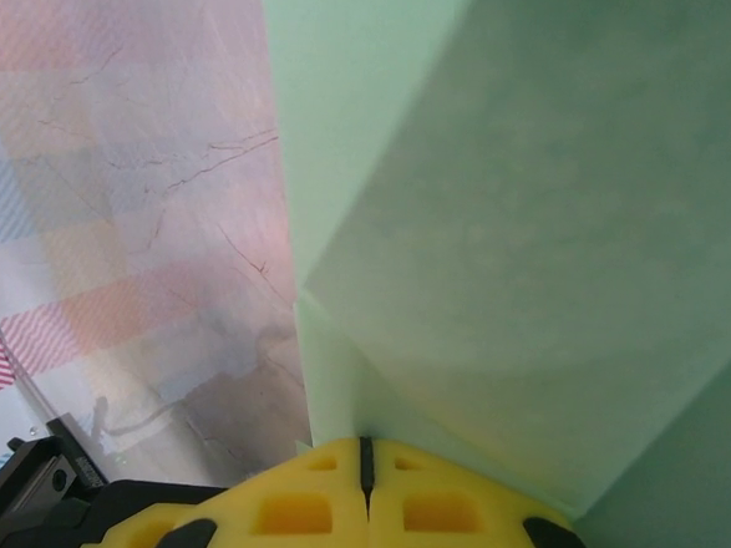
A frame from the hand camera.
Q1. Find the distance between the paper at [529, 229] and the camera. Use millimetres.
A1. Approximately 54 mm.

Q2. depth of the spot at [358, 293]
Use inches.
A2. Approximately 3.1 in.

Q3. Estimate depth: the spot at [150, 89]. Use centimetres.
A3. Approximately 10.9 cm.

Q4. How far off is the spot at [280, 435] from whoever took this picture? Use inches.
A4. Approximately 4.8 in.

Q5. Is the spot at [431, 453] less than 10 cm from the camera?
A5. Yep.

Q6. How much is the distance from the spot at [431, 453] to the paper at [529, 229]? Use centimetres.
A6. Approximately 4.4 cm.

